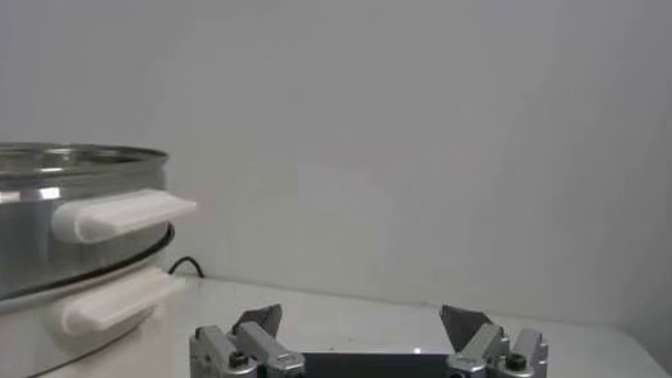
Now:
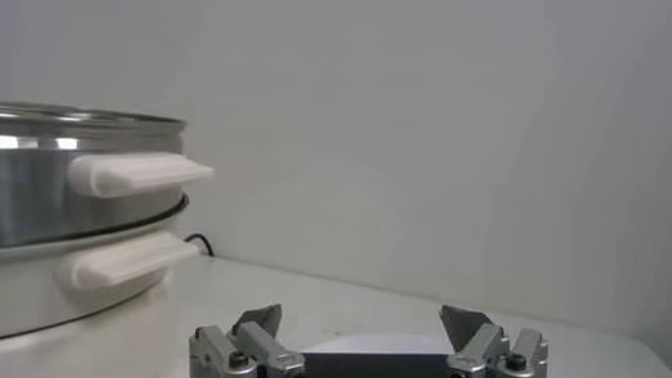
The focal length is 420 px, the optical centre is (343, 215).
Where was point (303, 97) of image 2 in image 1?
[285, 114]
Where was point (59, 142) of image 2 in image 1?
[41, 192]
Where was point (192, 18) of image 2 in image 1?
[169, 42]
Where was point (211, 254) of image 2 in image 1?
[201, 275]
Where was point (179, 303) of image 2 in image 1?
[174, 328]
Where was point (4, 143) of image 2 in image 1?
out of view
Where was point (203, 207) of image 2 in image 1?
[190, 228]
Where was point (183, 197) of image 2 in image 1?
[169, 228]
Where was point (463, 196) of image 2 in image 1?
[448, 203]
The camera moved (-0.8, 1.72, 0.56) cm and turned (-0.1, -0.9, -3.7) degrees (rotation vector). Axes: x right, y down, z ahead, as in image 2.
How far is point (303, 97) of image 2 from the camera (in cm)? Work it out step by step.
Same point in image 1: (285, 114)
Lens distortion: small
Without the rotation = (285, 114) rotated by (0.1, 0.9, 3.7) degrees = (298, 110)
Shift in y = 110 - 97 = 13 px
Pixels from centre = 110 - 215 = -105 px
Depth = (focal length * move down - pixels from centre * move ahead) / shift = (420 * 1.72 - (-105) * 0.56) / 13 = (722.4 - (-58.8)) / 13 = 781.2 / 13 = 60.1 cm
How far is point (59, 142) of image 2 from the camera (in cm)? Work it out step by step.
Same point in image 1: (41, 192)
Lens distortion: small
Without the rotation = (41, 192) rotated by (0.1, 0.9, 3.7) degrees = (53, 173)
Shift in y = 173 - 142 = 31 px
Pixels from centre = 173 - 215 = -42 px
Depth = (focal length * move down - pixels from centre * move ahead) / shift = (420 * 1.72 - (-42) * 0.56) / 31 = (722.4 - (-23.52)) / 31 = 745.92 / 31 = 24.1 cm
